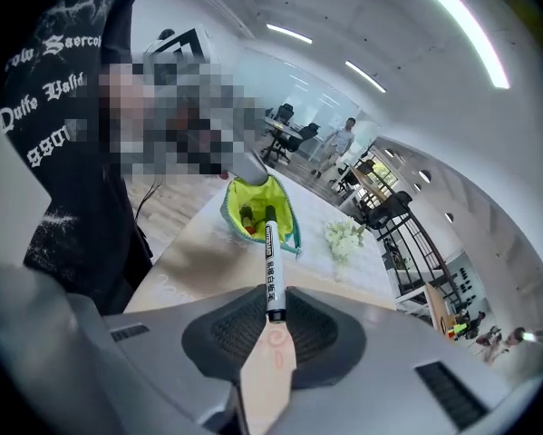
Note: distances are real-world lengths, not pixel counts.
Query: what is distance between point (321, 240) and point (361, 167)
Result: Roughly 3809 mm
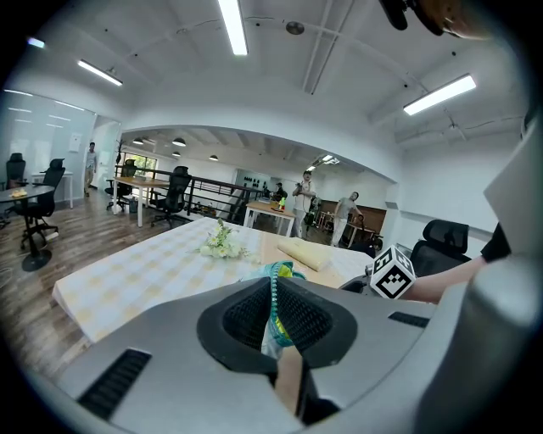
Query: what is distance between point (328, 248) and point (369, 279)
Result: Roughly 583 mm
